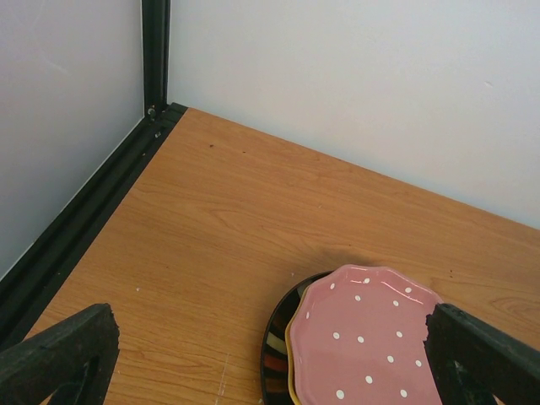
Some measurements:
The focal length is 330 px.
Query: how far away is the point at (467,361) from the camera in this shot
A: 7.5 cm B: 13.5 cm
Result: A
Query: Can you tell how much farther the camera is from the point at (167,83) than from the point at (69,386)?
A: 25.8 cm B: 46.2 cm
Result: B
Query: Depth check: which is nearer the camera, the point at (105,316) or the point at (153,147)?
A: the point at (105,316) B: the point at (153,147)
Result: A
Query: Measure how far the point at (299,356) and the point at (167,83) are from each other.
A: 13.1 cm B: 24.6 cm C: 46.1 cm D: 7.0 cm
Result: C
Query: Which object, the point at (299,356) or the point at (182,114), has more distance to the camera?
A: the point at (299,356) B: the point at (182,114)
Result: B
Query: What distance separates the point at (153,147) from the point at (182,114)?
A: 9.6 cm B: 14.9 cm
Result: A
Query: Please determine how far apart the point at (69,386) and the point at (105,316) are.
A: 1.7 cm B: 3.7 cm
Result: A
